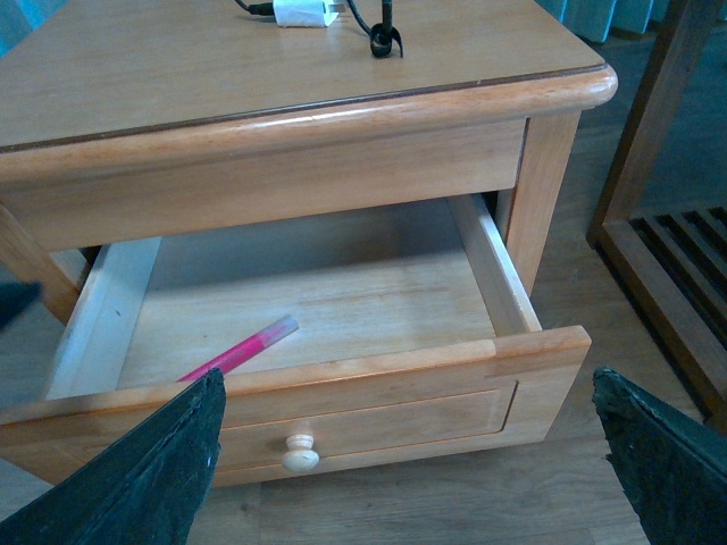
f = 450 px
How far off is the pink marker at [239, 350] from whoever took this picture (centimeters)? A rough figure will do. The camera sees the pink marker at [239, 350] at a depth of 39 centimeters.
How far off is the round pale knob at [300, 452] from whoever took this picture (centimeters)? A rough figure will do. The camera sees the round pale knob at [300, 452] at a depth of 29 centimeters.
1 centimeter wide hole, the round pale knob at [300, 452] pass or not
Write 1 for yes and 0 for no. 0
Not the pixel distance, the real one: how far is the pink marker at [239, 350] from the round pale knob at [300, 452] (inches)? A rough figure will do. The pink marker at [239, 350] and the round pale knob at [300, 452] sit about 5 inches from each other.
